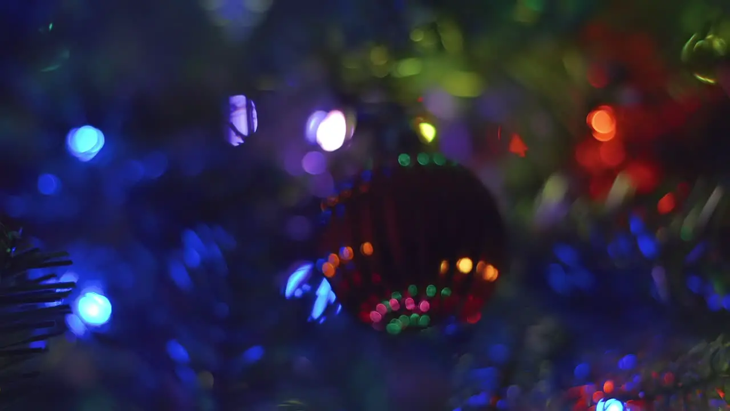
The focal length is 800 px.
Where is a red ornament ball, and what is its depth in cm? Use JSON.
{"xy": [413, 244], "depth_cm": 26.4}
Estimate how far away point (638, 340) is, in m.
0.297
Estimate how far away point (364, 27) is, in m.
0.306
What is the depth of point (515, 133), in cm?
32.1
